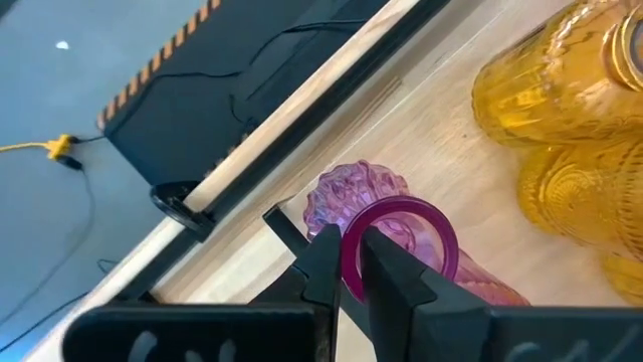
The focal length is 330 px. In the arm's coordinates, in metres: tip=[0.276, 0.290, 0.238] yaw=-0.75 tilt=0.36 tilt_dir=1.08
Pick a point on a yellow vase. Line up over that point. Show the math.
Yellow vase: at (559, 85)
Going straight down, the gripper lands at: (355, 212)
Error right in the image ≈ 0.084 m
Error up in the image ≈ 0.059 m
Image right, in the arm's axes = (cos(yaw), sin(yaw)) = (cos(-0.75), sin(-0.75)) = (0.732, -0.682)
Image up, in the arm's axes = (-sin(yaw), cos(yaw)) = (0.682, 0.732)
Move = error right * image right + error up * image up = 0.084 * (0.732, -0.682) + 0.059 * (0.682, 0.732) = (0.102, -0.014) m
Target = tip + move = (0.276, 0.290) + (0.102, -0.014) = (0.378, 0.276) m
Distance to move = sqrt(0.102^2 + (-0.014)^2) = 0.103 m
Lined up to begin with (within 0.02 m)? 0.103 >= 0.02, so no
